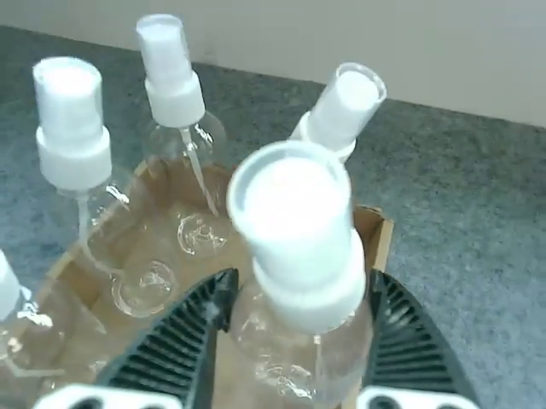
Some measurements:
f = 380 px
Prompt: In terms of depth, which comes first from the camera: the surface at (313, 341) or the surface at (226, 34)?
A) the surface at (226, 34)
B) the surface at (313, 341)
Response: B) the surface at (313, 341)

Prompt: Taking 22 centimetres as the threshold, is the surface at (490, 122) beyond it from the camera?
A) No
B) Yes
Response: B) Yes

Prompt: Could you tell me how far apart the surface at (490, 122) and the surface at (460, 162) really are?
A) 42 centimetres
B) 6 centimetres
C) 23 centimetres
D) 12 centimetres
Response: B) 6 centimetres

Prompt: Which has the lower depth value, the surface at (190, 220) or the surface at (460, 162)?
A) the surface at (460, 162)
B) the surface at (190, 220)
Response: B) the surface at (190, 220)

